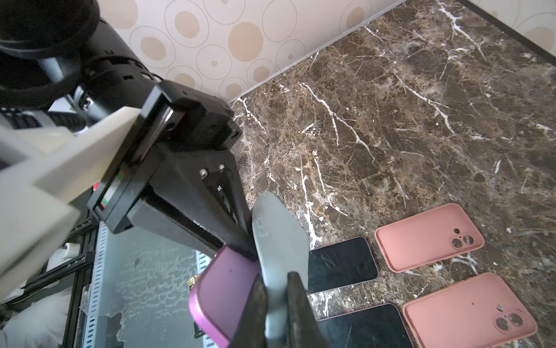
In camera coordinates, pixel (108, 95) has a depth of 4.8 inches.
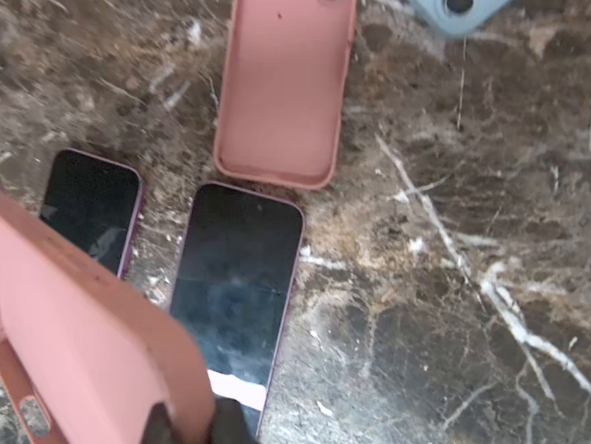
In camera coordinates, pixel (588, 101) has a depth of 11.0 inches.
